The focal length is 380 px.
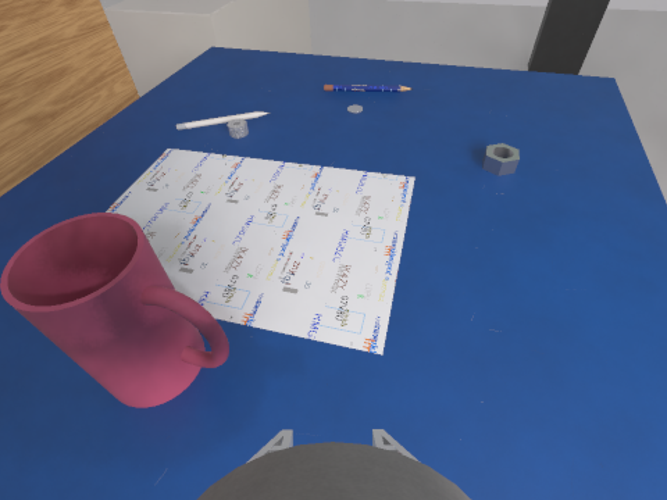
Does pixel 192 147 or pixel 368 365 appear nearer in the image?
pixel 368 365

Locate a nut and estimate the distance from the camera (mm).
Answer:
[500,164], 390 mm

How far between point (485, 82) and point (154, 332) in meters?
0.55

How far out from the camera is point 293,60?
0.64 m

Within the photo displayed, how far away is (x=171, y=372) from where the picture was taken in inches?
9.20

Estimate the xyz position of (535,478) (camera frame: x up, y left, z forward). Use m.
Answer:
(-0.127, -0.112, 0.212)

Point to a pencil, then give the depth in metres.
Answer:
(366, 88), 0.540 metres

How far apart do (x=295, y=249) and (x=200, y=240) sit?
0.293ft

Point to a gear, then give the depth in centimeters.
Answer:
(238,128), 46.1 centimeters

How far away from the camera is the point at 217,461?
0.727ft

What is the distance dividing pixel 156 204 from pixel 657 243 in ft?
1.52

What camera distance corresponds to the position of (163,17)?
115.9cm

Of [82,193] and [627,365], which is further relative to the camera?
[82,193]

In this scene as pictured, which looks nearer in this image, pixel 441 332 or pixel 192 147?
pixel 441 332

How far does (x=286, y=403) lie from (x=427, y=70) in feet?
1.77

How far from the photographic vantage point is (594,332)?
27.2 centimetres

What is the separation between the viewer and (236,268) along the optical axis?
1.061 ft

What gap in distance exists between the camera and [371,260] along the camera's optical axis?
0.33 metres

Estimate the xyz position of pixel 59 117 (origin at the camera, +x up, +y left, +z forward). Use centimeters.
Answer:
(24.0, 49.8, 68.1)

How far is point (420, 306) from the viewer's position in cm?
29.2

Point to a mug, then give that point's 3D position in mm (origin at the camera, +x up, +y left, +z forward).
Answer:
[117,314], at (-31, 105, 182)
